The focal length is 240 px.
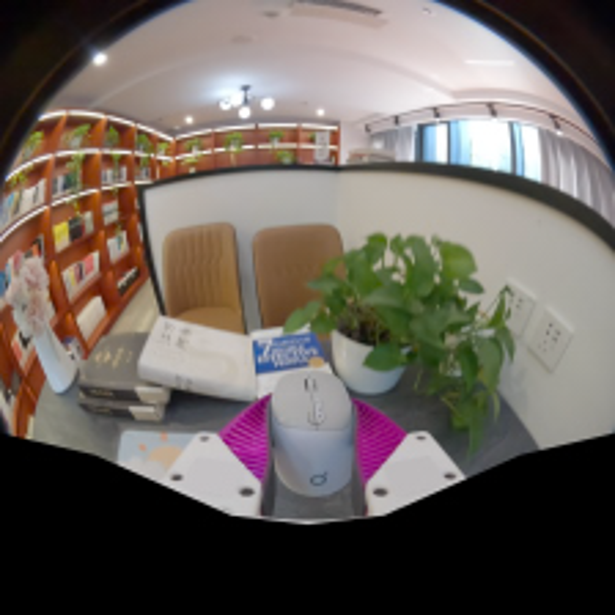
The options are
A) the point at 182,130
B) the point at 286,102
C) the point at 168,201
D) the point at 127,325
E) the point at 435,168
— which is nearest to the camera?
the point at 435,168

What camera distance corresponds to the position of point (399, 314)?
21.8 centimetres

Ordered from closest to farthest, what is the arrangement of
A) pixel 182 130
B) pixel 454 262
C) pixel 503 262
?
pixel 454 262 < pixel 503 262 < pixel 182 130

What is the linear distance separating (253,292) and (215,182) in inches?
26.28

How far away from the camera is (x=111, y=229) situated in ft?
6.06

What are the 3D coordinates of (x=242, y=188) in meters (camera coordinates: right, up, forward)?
(-0.341, 0.622, 1.119)

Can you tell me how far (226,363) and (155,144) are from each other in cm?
388.2

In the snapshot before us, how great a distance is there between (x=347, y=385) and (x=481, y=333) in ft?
0.82

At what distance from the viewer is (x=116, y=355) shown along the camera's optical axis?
14.48 inches

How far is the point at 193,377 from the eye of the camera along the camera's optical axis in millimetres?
342

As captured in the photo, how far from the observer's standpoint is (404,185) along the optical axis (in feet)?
2.19

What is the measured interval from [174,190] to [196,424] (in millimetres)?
1198

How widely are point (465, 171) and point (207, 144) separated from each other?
173.58 inches

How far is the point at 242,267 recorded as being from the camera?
1310 mm

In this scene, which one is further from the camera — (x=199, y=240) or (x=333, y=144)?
(x=333, y=144)

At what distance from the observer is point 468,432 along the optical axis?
0.31 metres

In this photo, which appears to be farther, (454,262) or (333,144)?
(333,144)

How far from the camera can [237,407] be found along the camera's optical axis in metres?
0.38

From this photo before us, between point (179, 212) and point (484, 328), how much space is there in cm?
136.8

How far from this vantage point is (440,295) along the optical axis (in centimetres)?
29.5

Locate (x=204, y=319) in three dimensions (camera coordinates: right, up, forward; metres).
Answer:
(-0.505, -0.064, 1.098)

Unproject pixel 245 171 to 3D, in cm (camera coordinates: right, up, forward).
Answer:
(-32.4, 70.4, 107.9)

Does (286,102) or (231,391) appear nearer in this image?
(231,391)
